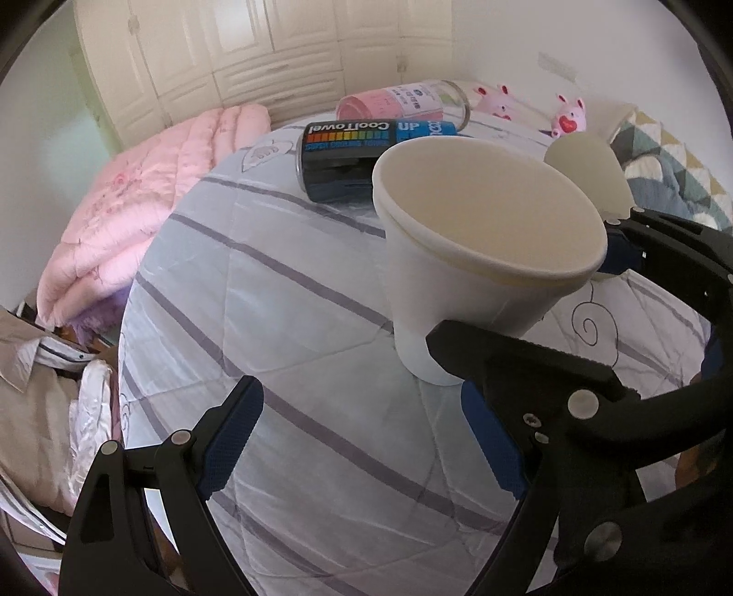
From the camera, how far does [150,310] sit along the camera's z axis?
0.17m

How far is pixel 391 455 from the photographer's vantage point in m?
0.11

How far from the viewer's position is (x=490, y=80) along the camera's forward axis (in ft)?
3.72

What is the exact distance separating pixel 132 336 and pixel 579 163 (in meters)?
0.35

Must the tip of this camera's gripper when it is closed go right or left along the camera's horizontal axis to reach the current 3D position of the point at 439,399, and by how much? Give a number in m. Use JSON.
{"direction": "right", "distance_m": 0.038}

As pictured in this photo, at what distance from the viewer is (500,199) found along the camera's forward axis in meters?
0.09

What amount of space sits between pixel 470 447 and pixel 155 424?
0.17 m

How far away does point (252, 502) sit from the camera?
0.330ft

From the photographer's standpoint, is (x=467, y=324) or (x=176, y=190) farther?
(x=176, y=190)

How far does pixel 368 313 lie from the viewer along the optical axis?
155 millimetres

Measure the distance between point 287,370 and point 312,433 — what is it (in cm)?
3.6

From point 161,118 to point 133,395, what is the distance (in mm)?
1951

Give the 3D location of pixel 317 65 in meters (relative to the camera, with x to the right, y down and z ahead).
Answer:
(-0.260, -1.437, 1.260)

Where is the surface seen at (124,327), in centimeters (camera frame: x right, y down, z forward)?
(-18.9, 2.0, 16.8)

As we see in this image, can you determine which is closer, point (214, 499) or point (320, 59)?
point (214, 499)

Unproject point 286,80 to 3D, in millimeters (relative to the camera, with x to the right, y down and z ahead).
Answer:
(-448, -1348, 1296)

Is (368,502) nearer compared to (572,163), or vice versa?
(368,502)

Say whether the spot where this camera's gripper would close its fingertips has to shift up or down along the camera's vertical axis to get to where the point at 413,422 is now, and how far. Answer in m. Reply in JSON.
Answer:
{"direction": "down", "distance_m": 0.021}

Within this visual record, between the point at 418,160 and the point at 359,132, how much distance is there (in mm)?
104

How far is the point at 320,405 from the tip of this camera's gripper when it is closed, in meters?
0.02

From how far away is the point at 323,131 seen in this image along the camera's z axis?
6.55 inches

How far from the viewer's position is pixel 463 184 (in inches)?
3.54

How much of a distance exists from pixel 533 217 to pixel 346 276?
0.371 ft

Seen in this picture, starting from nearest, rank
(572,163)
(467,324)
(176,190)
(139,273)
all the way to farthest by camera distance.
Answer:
(467,324) → (572,163) → (139,273) → (176,190)

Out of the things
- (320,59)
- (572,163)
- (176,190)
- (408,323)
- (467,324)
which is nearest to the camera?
(467,324)

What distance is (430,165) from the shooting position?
0.09 meters

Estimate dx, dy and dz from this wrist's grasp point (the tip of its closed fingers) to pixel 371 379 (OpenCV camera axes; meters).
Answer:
(0.006, 0.003, 0.003)
